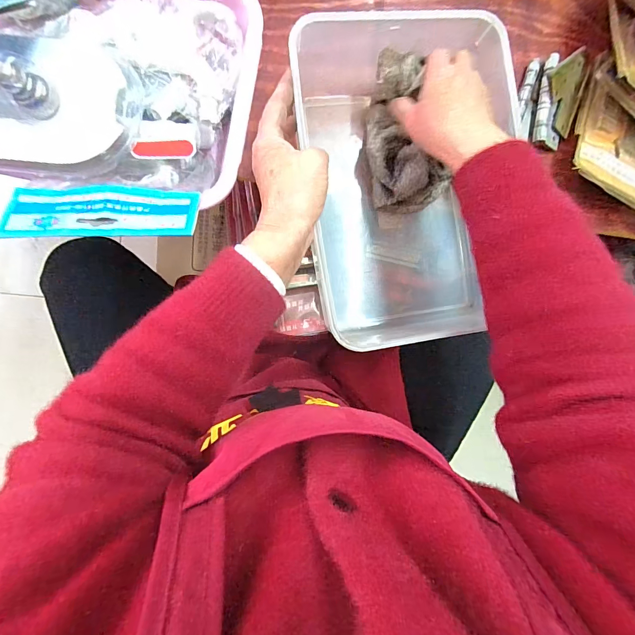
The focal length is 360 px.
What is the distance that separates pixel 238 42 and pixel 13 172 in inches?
8.94

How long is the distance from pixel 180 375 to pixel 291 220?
14.3 cm

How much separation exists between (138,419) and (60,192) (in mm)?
187

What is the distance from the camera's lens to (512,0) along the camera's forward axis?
0.46m

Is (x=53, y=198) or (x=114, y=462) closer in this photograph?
(x=114, y=462)

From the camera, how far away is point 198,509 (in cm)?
17.6

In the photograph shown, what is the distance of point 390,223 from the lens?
424mm

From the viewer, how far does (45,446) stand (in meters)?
0.22

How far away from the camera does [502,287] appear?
28.2 centimetres

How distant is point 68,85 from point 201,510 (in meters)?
0.36

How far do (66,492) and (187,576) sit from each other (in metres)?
0.10

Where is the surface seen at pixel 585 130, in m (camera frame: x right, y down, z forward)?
(0.331, -0.230, 0.438)

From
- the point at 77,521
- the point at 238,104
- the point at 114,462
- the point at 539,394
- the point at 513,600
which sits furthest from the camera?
the point at 238,104

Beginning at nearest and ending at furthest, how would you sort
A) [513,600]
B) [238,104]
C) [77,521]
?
[513,600], [77,521], [238,104]

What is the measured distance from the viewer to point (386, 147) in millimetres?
386

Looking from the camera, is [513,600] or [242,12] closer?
[513,600]

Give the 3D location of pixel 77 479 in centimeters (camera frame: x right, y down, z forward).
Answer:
(-13.7, 9.3, 20.4)

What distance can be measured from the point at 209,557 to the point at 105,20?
1.422ft

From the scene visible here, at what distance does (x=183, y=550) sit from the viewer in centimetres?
15.5

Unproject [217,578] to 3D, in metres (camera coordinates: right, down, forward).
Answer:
(-0.041, 0.106, 0.145)

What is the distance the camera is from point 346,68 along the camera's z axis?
1.405 ft

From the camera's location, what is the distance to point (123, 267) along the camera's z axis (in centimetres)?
47.7
